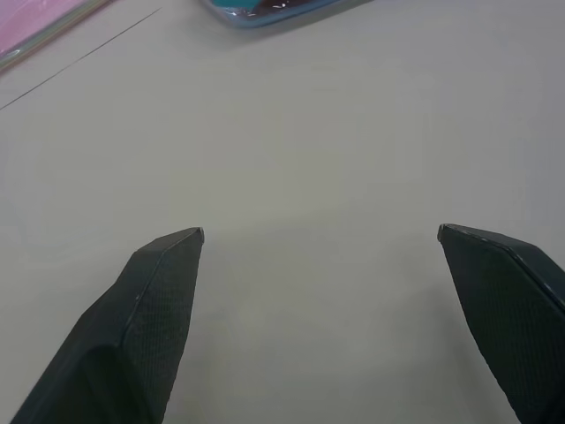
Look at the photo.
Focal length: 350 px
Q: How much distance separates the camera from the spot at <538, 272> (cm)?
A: approximately 6.5 centimetres
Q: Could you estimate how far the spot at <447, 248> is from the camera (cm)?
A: approximately 9.6 centimetres
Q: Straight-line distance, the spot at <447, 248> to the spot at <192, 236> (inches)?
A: approximately 2.8 inches
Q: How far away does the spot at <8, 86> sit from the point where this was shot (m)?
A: approximately 0.282 metres
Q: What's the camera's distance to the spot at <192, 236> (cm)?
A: approximately 9.2 centimetres
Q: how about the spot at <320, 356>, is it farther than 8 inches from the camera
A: nope
